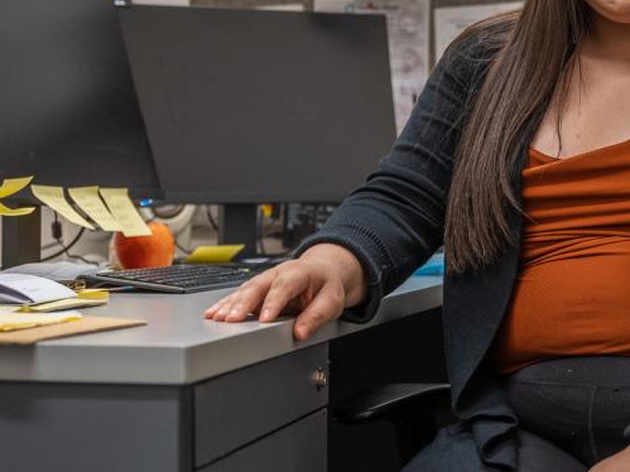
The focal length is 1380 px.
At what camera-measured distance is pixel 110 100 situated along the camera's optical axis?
5.75 feet

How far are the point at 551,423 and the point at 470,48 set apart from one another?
1.30ft

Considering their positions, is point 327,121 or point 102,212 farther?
point 327,121

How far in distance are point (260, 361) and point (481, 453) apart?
9.7 inches

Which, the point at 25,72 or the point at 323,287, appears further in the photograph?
the point at 25,72

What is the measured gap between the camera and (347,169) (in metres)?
1.92

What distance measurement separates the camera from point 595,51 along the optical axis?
131 cm

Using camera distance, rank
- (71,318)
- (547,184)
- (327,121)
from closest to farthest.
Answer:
(71,318)
(547,184)
(327,121)

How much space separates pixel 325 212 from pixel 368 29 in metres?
0.30

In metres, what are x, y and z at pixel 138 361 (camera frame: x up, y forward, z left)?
(-0.08, 0.90, 0.11)

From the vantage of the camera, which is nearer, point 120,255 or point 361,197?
point 361,197

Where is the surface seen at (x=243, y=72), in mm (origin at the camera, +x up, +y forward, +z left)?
(223, 1882, 97)

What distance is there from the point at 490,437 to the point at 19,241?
68 cm

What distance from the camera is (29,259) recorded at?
166 cm

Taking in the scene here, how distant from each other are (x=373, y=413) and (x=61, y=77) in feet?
2.15

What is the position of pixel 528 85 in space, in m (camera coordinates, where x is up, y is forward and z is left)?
(0.14, 1.28, -0.20)

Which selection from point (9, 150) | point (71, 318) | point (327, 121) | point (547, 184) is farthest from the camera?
point (327, 121)

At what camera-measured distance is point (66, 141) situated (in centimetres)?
165

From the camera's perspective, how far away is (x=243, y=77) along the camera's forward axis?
1.88m

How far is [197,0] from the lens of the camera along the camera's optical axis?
7.53ft

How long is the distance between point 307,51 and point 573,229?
0.79 m

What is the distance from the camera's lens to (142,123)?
1.80 meters

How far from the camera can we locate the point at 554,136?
1.26m
